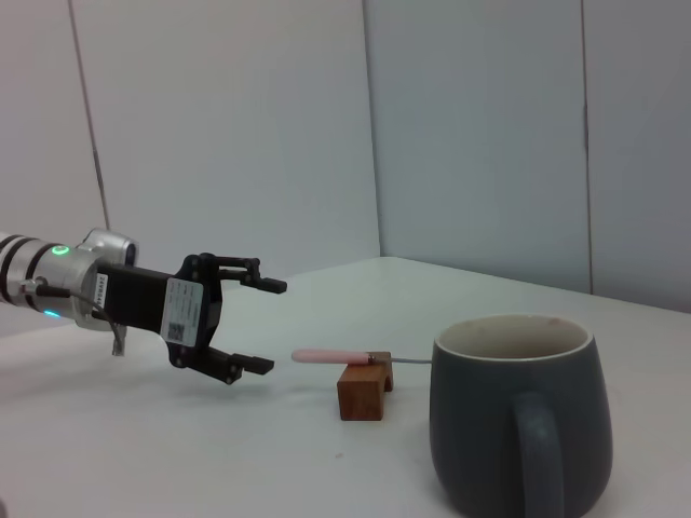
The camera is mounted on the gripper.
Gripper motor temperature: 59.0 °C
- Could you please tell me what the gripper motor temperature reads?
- The gripper motor temperature reads 59.0 °C.
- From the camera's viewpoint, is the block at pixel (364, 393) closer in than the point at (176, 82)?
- yes
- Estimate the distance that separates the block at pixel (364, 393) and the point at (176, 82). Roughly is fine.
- 56 cm
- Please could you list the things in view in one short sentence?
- There is a robot arm with a gripper, a pink-handled tool, a brown wooden block and a dark grey mug on a white surface.
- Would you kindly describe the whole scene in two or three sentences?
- A silver and black robot arm with an open two-fingered gripper reaches in from the left over a white surface. In front of it, a thin tool with a pink handle rests on a small brown wooden block, and a dark grey mug with a cream interior stands at the right. Plain pale panels form the background.
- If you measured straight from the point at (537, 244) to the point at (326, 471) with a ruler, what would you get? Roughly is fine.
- 50 cm
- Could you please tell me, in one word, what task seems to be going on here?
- Grasping
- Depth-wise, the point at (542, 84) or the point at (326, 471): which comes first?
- the point at (326, 471)
